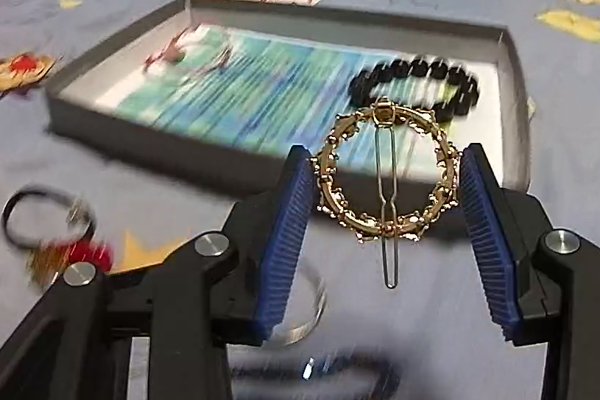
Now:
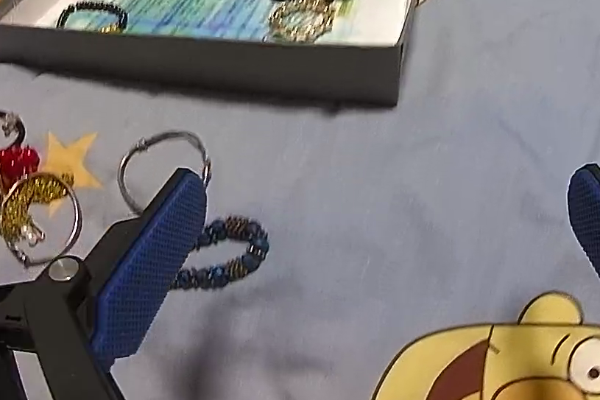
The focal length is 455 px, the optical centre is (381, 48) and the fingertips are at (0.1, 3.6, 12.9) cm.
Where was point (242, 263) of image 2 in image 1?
[371, 394]
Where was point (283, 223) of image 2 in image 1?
[412, 354]
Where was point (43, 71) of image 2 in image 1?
[112, 158]
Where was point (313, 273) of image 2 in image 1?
out of view
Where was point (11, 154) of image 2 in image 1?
[81, 249]
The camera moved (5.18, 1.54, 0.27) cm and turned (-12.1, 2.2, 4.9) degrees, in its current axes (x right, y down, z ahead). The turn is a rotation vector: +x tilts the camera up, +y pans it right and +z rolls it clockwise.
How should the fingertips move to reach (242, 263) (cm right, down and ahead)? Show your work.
Same point in image 1: (371, 394)
Lens distortion: too large to triangulate
Depth ≈ 14.8 cm
Right of the camera ≈ -5.1 cm
Down from the camera ≈ 7.9 cm
From the fingertips = (right, down, depth) − fingertips = (-5.1, 7.9, 14.8) − (0.1, 3.6, 12.9) = (-5.2, 4.3, 1.9) cm
Between the fingers? no
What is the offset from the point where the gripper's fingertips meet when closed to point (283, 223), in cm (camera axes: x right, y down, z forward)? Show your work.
Same point in image 1: (412, 354)
Lens distortion: too large to triangulate
Depth ≈ 16.2 cm
Right of the camera ≈ -3.8 cm
Down from the camera ≈ 6.7 cm
From the fingertips = (right, down, depth) − fingertips = (-3.8, 6.7, 16.2) − (0.1, 3.6, 12.9) = (-3.9, 3.1, 3.3) cm
Between the fingers? no
